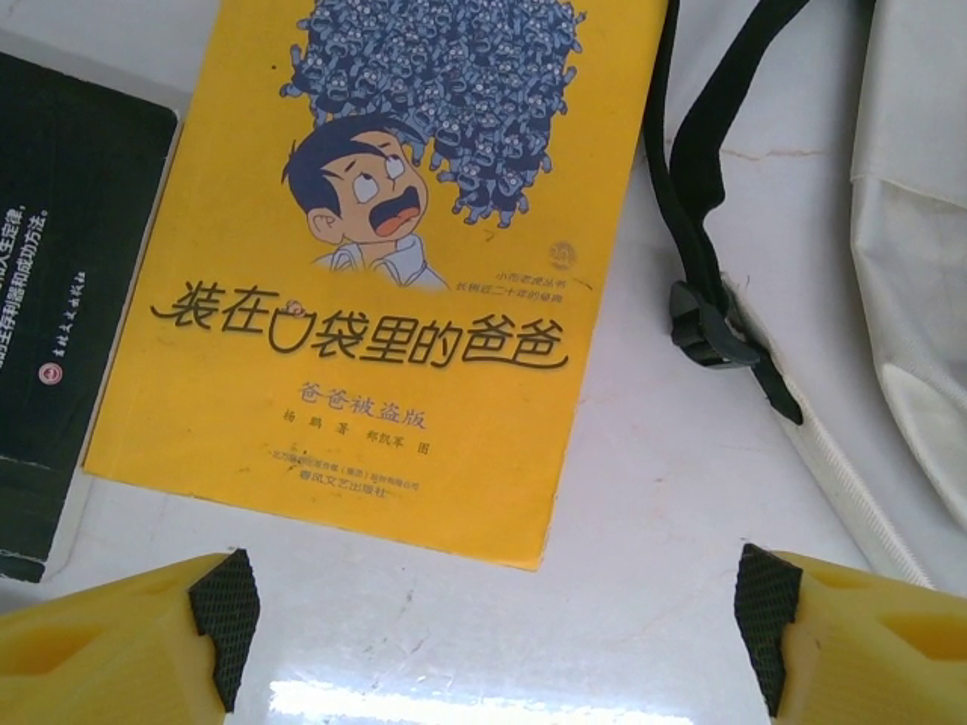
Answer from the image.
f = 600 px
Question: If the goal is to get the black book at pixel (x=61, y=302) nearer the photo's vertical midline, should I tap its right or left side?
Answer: left

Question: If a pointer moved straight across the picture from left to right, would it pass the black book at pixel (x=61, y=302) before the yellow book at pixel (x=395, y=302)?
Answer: yes

